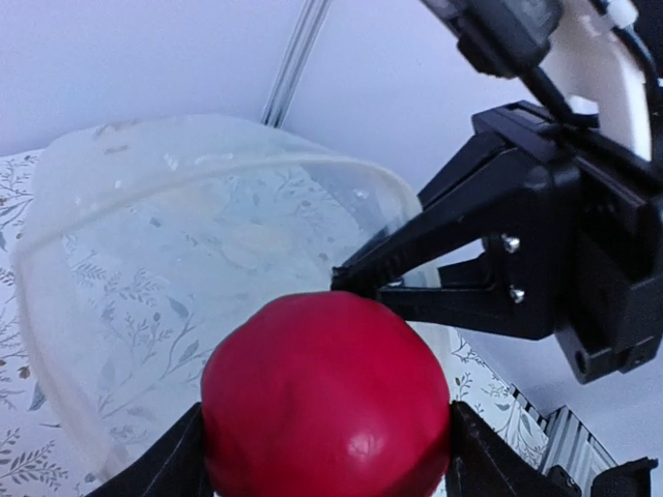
How far does the point at (x=567, y=466) lie from the point of view of this shot? No need to be exact. approx. 333 mm
Which is further off, the point at (x=442, y=220) or the point at (x=162, y=318)? the point at (x=162, y=318)
Between the point at (x=335, y=396) and the point at (x=118, y=224), how much farther out is the latter? No need to be exact. approx. 279 mm
Distance, the point at (x=442, y=220) to the point at (x=567, y=466)? No need to be exact. approx. 479 mm
